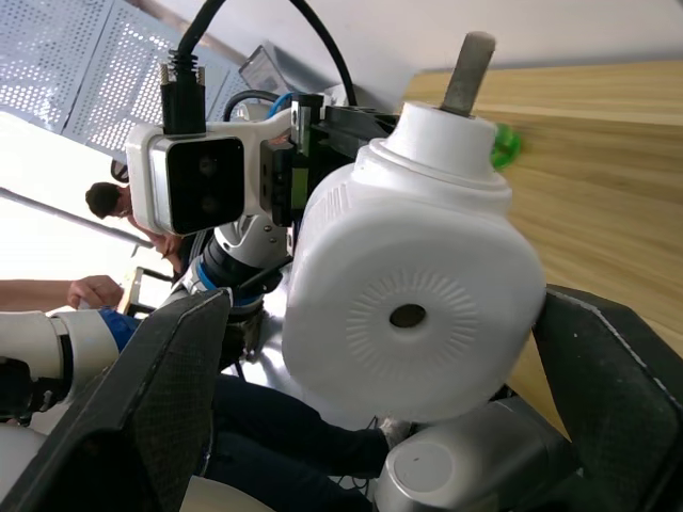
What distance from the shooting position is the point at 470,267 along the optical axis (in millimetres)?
83

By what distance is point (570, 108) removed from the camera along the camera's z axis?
1.391 feet

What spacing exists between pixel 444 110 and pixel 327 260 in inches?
1.55

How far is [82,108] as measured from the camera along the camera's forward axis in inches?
41.83

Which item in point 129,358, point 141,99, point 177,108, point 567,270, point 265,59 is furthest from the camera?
point 141,99

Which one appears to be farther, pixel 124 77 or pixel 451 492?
pixel 124 77

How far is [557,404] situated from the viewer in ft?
0.277

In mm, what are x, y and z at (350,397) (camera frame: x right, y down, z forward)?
(2, 36, 103)

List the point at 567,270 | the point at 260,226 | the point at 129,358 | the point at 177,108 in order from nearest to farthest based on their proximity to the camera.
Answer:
the point at 129,358
the point at 177,108
the point at 260,226
the point at 567,270

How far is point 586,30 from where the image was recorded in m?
0.384

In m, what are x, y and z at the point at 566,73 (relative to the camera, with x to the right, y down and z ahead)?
(0.245, -0.194, 0.446)

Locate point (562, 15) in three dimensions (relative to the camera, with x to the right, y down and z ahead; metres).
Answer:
(0.206, -0.219, 0.380)

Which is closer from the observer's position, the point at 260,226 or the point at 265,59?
the point at 260,226

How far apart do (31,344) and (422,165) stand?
302 millimetres

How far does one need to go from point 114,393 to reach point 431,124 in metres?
0.072

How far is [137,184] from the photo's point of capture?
0.578 feet

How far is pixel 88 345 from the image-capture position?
0.296 metres

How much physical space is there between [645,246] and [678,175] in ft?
0.197

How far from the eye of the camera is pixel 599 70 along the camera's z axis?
411 millimetres

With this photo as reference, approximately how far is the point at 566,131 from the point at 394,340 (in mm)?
414

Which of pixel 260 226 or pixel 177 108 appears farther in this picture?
pixel 260 226

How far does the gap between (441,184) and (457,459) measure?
398 mm

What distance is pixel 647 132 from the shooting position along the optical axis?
346 millimetres
